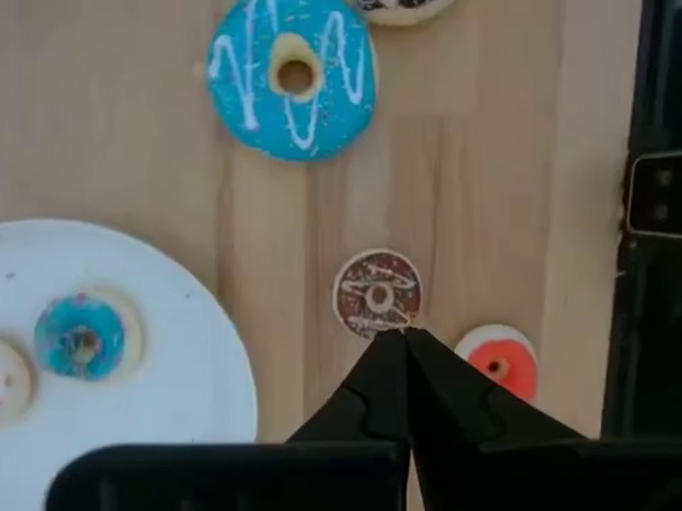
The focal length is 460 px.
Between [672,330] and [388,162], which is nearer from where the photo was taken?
[388,162]

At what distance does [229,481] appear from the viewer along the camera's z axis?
0.114 feet

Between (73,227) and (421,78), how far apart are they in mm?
192

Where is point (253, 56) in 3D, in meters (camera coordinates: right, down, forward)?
(-0.040, -0.092, 0.213)

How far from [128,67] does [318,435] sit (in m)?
0.238

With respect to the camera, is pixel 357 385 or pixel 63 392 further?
pixel 63 392

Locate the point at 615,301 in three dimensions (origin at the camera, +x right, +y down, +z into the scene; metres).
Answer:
(0.166, 0.028, 0.271)

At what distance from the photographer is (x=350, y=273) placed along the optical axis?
24.0 centimetres

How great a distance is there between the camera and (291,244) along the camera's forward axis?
25.3 centimetres

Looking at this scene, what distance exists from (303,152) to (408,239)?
7.7 cm

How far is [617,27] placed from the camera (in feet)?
0.829

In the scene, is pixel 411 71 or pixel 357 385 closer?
pixel 357 385

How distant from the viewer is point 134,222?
246mm

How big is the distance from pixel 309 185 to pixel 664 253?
20.1 centimetres

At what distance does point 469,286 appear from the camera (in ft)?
0.863

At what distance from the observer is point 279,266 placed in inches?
9.99

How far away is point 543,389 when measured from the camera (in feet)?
0.899

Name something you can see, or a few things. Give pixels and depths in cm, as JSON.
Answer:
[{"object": "small blue donut", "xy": [83, 337], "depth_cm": 23.2}, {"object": "small brown donut", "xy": [380, 290], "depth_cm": 24.3}]
